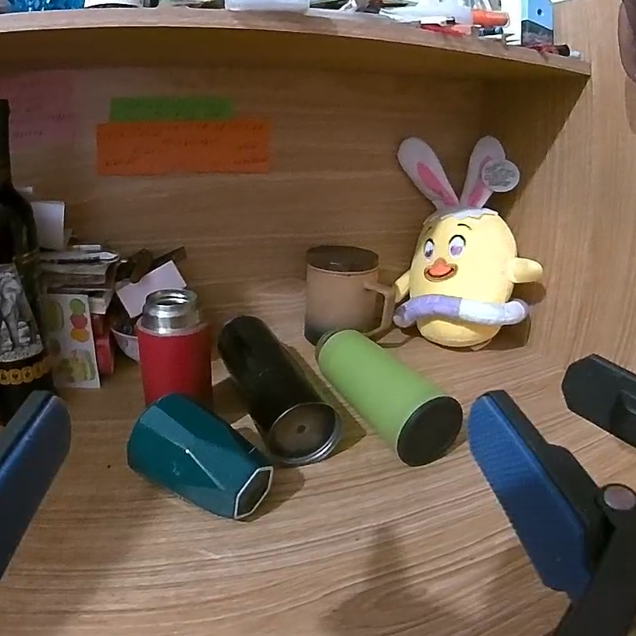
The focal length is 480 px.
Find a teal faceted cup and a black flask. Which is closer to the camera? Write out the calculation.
Teal faceted cup: at (197, 455), depth ~ 30.0 cm
Black flask: at (278, 389), depth ~ 38.4 cm
Comparison: 30.0 < 38.4
Closer to the camera: teal faceted cup
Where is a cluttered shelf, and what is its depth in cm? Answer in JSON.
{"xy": [224, 27], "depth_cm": 33.5}
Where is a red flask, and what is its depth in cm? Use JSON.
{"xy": [175, 349], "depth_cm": 37.0}
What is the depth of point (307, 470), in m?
0.363
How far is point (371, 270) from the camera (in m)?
0.560
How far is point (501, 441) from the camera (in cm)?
9.1
